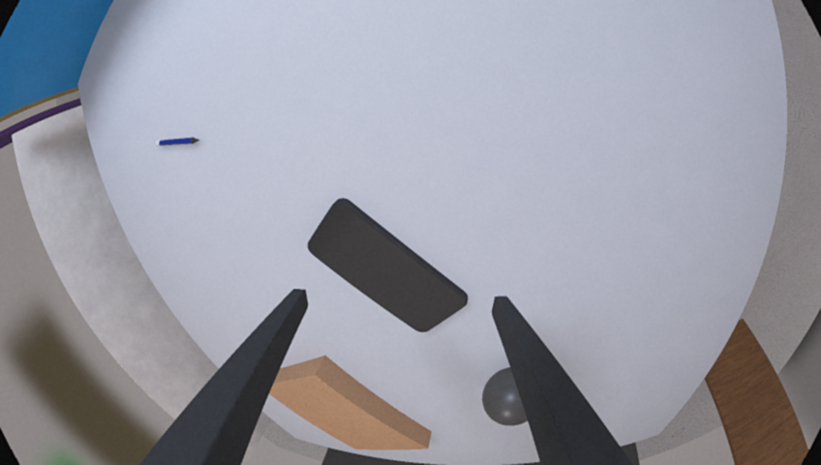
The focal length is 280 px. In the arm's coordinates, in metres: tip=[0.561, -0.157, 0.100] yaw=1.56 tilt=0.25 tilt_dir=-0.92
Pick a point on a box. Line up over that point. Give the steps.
Box: pixel (346, 408)
Spot straight below the gripper: (432, 207)
Error right in the picture ≈ -0.090 m
Error up in the picture ≈ -0.302 m
Picture right, in the arm's axes = (cos(yaw), sin(yaw)) = (cos(1.56), sin(1.56)) = (0.011, 1.000)
Picture up, in the arm's axes = (-sin(yaw), cos(yaw)) = (-1.000, 0.011)
Move = error right × picture right + error up × picture up = -0.090 × (0.011, 1.000) + (-0.302) × (-1.000, 0.011) = (0.301, -0.093) m
Target = tip + move = (0.561, -0.157) + (0.301, -0.093) = (0.862, -0.250) m
Distance to move = √(0.301² + (-0.093)²) = 0.315 m
Lined up to begin with (within 0.02 m)? 0.315 ≥ 0.02, so no
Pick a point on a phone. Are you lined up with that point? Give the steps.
Phone: pixel (384, 267)
Spot straight below the gripper: (432, 207)
Error right in the picture ≈ -0.034 m
Error up in the picture ≈ -0.056 m
Picture right, in the arm's axes = (cos(yaw), sin(yaw)) = (cos(1.56), sin(1.56)) = (0.011, 1.000)
Picture up, in the arm's axes = (-sin(yaw), cos(yaw)) = (-1.000, 0.011)
Move = error right × picture right + error up × picture up = -0.034 × (0.011, 1.000) + (-0.056) × (-1.000, 0.011) = (0.056, -0.035) m
Target = tip + move = (0.561, -0.157) + (0.056, -0.035) = (0.617, -0.192) m
Distance to move = √(0.056² + (-0.035)²) = 0.066 m
Lined up (within 0.02 m)? 0.066 ≥ 0.02, so no
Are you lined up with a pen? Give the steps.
Pen: pixel (176, 141)
Spot straight below the gripper: (432, 207)
Error right in the picture ≈ -0.272 m
Error up in the picture ≈ 0.052 m
Picture right, in the arm's axes = (cos(yaw), sin(yaw)) = (cos(1.56), sin(1.56)) = (0.011, 1.000)
Picture up, in the arm's axes = (-sin(yaw), cos(yaw)) = (-1.000, 0.011)
Move = error right × picture right + error up × picture up = -0.272 × (0.011, 1.000) + 0.052 × (-1.000, 0.011) = (-0.055, -0.271) m
Target = tip + move = (0.561, -0.157) + (-0.055, -0.271) = (0.506, -0.428) m
Distance to move = √((-0.055)² + (-0.271)²) = 0.277 m
Lined up (within 0.02 m)? 0.277 ≥ 0.02, so no
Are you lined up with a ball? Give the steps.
Ball: pixel (503, 399)
Spot straight below the gripper: (432, 207)
Error right in the picture ≈ 0.093 m
Error up in the picture ≈ -0.164 m
Picture right, in the arm's axes = (cos(yaw), sin(yaw)) = (cos(1.56), sin(1.56)) = (0.011, 1.000)
Picture up, in the arm's axes = (-sin(yaw), cos(yaw)) = (-1.000, 0.011)
Move = error right × picture right + error up × picture up = 0.093 × (0.011, 1.000) + (-0.164) × (-1.000, 0.011) = (0.165, 0.091) m
Target = tip + move = (0.561, -0.157) + (0.165, 0.091) = (0.726, -0.066) m
Distance to move = √(0.165² + 0.091²) = 0.188 m
Lined up (within 0.02 m)? 0.188 ≥ 0.02, so no
